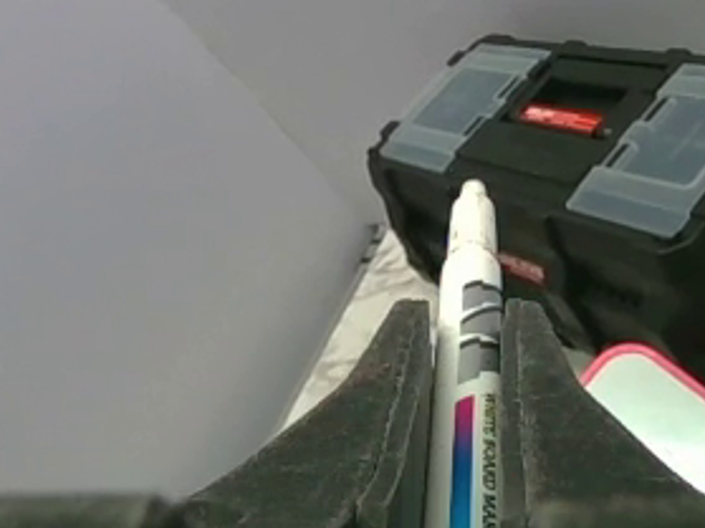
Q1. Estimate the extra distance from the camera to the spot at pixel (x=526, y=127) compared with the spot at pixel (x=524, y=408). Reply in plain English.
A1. The extra depth of the spot at pixel (x=526, y=127) over the spot at pixel (x=524, y=408) is 64.0 centimetres.

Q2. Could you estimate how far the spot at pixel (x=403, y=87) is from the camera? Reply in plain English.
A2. The depth of the spot at pixel (x=403, y=87) is 103.0 centimetres.

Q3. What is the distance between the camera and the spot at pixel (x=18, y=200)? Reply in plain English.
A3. The range from the camera to the spot at pixel (x=18, y=200) is 94.8 centimetres.

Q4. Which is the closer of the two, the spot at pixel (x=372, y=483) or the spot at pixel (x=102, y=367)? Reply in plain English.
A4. In this photo, of the spot at pixel (x=372, y=483) and the spot at pixel (x=102, y=367), the one closer to the camera is the spot at pixel (x=372, y=483).

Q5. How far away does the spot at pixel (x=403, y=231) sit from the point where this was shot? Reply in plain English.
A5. The spot at pixel (x=403, y=231) appears at a camera distance of 87.5 centimetres.

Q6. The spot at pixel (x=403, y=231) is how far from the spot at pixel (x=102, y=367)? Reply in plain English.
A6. A string stretched from the spot at pixel (x=102, y=367) to the spot at pixel (x=403, y=231) would measure 32.2 centimetres.

